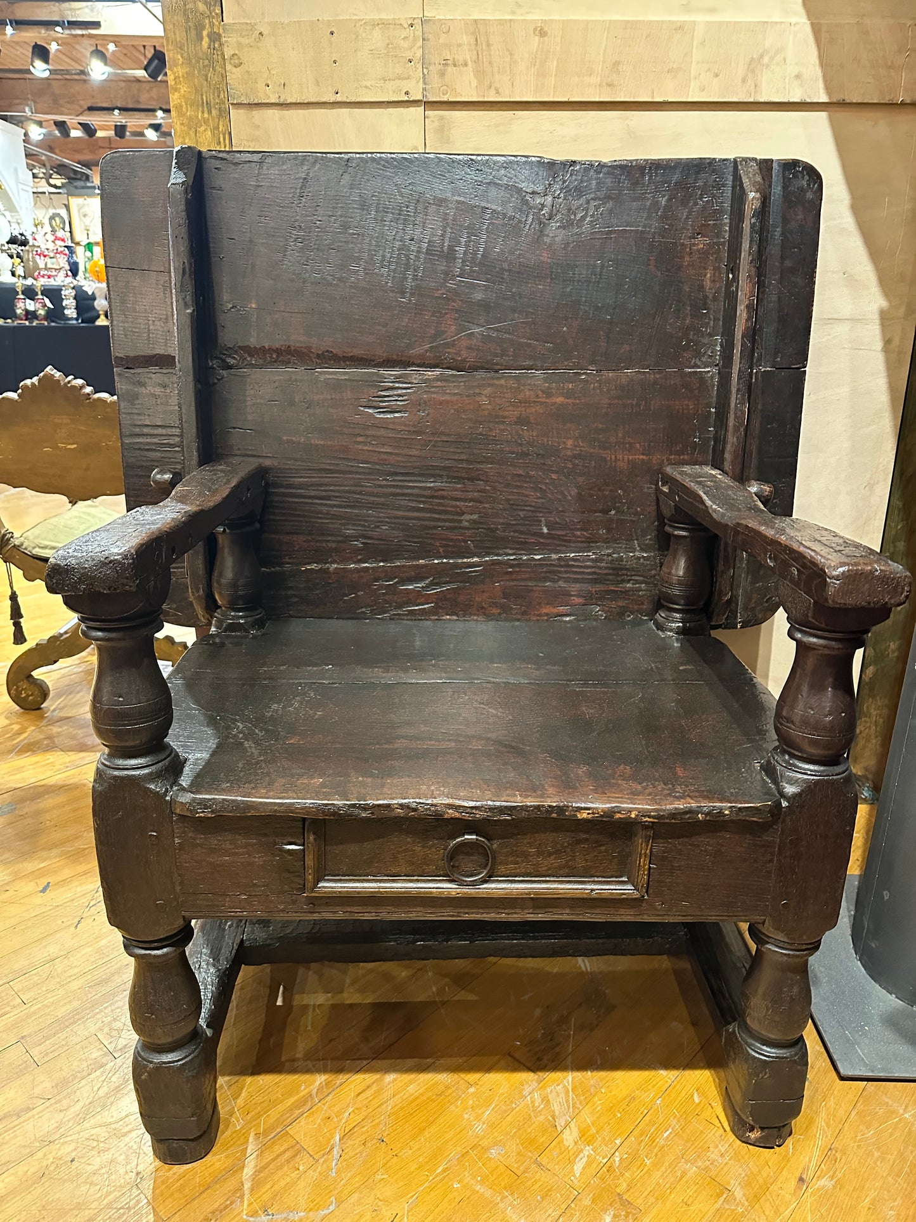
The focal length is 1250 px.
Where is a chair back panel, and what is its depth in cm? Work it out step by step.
Position in the image: (468, 362)
Edges: (116, 352), (800, 377)
Apparent span = √((800 - 116)² + (377 - 352)²) = 684 px
Physical span ≈ 87.4 cm
Distance = focal length × physical span / apparent span = 1250 × 87.4 / 684 = 159.7 cm
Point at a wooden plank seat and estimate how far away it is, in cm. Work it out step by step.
Position in the image: (468, 722)
Edges: (175, 718), (771, 727)
Apparent span = √((771 - 175)² + (727 - 718)²) = 596 px
Physical span ≈ 63.9 cm
Distance = focal length × physical span / apparent span = 1250 × 63.9 / 596 = 134.0 cm
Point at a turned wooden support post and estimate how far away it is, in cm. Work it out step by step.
Position in the image: (150, 877)
Edges: (116, 599), (184, 1161)
Apparent span = √((184 - 116)² + (1161 - 599)²) = 566 px
Physical span ≈ 56.9 cm
Distance = focal length × physical span / apparent span = 1250 × 56.9 / 566 = 125.7 cm
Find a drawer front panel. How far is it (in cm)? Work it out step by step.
Position in the image: (477, 858)
Edges: (305, 855), (648, 858)
Apparent span = √((648 - 305)² + (858 - 855)²) = 343 px
Physical span ≈ 34.5 cm
Distance = focal length × physical span / apparent span = 1250 × 34.5 / 343 = 125.7 cm
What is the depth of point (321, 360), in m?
1.608
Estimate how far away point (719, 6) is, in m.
1.707
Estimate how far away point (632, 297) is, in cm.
159.4
